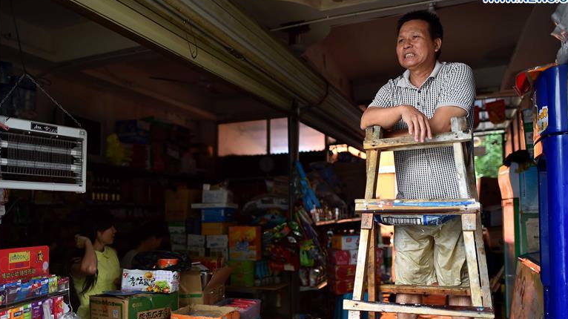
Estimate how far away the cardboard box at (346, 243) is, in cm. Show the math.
Edges: (330, 242), (358, 242)
Real size ~ 29.8 cm
Size in the image = 358 - 330 = 28 px
Focal length ~ 460 px
Distance from the camera = focal length * real size / size in the image = 460 * 29.8 / 28 = 489.6 cm
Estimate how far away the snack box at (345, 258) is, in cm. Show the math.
Edges: (329, 257), (357, 257)
Real size ~ 28.5 cm
Size in the image = 357 - 329 = 28 px
Distance from the camera = focal length * real size / size in the image = 460 * 28.5 / 28 = 468.2 cm
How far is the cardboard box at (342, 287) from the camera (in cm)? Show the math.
Edges: (328, 285), (353, 284)
Real size ~ 27.0 cm
Size in the image = sqrt((353 - 328)**2 + (285 - 284)**2) = 25 px
Distance from the camera = focal length * real size / size in the image = 460 * 27.0 / 25 = 496.8 cm
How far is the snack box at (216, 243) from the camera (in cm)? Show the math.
Edges: (205, 242), (227, 242)
Real size ~ 26.5 cm
Size in the image = 227 - 205 = 22 px
Distance from the camera = focal length * real size / size in the image = 460 * 26.5 / 22 = 554.1 cm
